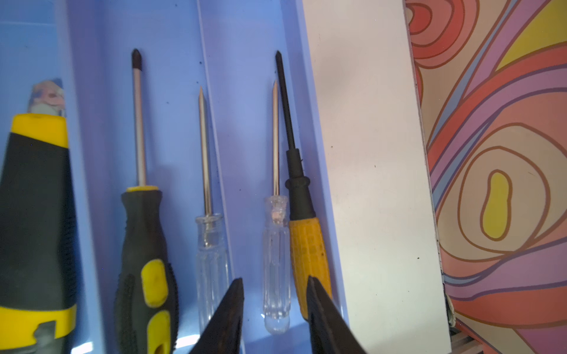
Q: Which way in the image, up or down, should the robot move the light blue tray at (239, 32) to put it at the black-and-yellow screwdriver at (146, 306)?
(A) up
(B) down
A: (B) down
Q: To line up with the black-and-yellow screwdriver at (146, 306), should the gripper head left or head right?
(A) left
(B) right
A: (A) left
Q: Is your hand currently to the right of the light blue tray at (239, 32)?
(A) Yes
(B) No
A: (A) Yes
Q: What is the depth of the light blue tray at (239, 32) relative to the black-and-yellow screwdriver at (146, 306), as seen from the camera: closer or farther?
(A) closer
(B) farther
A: (B) farther
